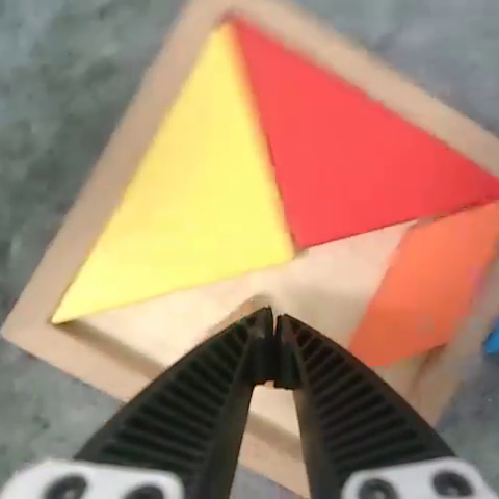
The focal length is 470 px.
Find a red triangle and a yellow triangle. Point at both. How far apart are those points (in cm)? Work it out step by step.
Red triangle: at (359, 171), depth ≈ 13.3 cm
Yellow triangle: at (198, 218), depth ≈ 13.1 cm
Gap in the image plane ≈ 4.7 cm
Depth gap = 13.3 - 13.1 = 0.2 cm
Total distance = √(gap in the image plane² + depth gap²) = √(4.7² + 0.2²) = 4.7 cm
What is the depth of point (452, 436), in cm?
15.1
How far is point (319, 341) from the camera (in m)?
0.11
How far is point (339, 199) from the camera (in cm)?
13.3
